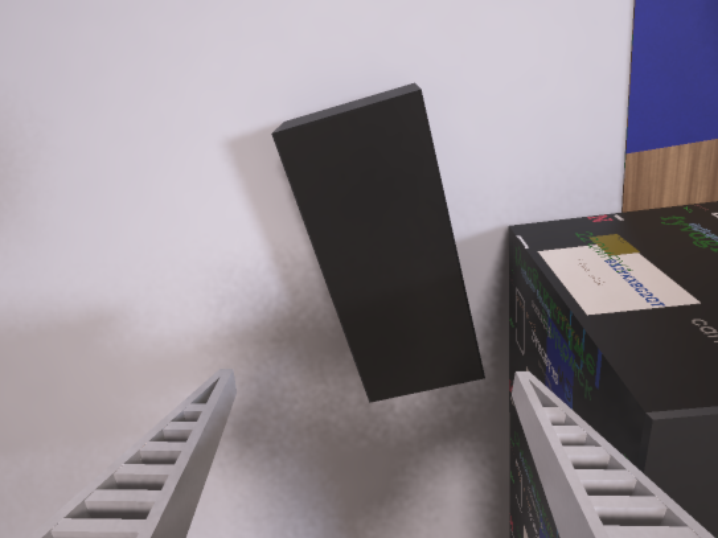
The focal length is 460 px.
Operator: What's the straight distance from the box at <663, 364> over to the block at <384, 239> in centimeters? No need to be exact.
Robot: ~7 cm
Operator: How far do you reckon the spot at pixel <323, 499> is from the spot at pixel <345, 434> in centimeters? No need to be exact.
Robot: ~4 cm
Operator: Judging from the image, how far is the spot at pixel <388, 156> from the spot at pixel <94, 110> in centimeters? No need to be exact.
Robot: ~9 cm
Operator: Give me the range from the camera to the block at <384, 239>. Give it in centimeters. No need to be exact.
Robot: ~13 cm
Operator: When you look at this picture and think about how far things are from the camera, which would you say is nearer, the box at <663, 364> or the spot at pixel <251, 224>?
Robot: the box at <663, 364>
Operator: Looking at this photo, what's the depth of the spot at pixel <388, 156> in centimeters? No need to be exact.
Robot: ~12 cm
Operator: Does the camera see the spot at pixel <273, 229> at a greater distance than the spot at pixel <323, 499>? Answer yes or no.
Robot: no
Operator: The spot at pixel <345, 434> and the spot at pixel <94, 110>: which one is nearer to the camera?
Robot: the spot at pixel <94, 110>
